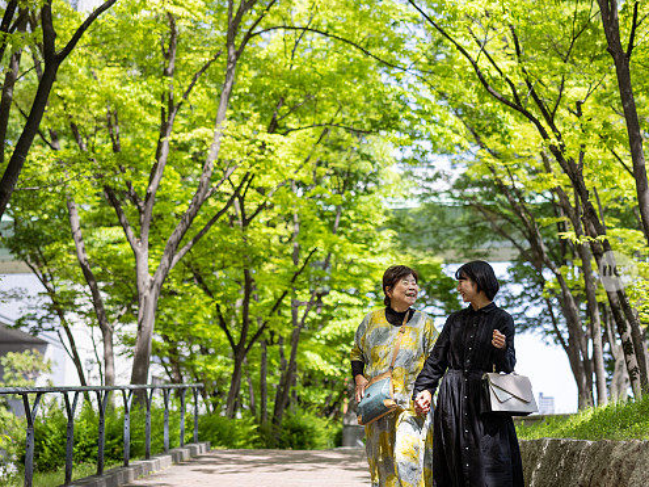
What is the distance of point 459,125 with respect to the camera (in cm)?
1584

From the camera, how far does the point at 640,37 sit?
12629 millimetres

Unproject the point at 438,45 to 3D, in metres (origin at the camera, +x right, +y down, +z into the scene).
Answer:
(1.71, -2.97, 14.91)

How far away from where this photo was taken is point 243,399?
28214 millimetres

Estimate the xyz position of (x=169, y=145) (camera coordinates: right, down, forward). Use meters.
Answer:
(-2.72, -1.73, 17.68)

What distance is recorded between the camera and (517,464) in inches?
249

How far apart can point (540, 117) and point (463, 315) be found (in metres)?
7.70

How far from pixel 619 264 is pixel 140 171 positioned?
27.1ft

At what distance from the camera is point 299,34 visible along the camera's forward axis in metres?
18.3

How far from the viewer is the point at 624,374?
73.0 feet

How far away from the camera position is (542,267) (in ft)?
73.8

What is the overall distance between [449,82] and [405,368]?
8.28 metres

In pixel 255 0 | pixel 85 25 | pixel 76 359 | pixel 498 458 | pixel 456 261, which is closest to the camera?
pixel 498 458

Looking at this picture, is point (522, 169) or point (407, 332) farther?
point (522, 169)

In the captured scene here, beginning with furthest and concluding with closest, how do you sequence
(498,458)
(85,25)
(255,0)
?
(255,0) > (85,25) > (498,458)

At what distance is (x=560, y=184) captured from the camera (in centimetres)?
1514

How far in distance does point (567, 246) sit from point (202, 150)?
9.93 m

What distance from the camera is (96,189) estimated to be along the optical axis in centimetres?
1743

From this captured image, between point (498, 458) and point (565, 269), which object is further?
point (565, 269)

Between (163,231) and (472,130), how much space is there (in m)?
6.40

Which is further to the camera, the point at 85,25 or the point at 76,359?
the point at 76,359

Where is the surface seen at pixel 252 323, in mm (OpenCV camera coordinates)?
(-1652, 1840, 22844)

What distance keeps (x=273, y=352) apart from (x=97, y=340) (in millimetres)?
10863
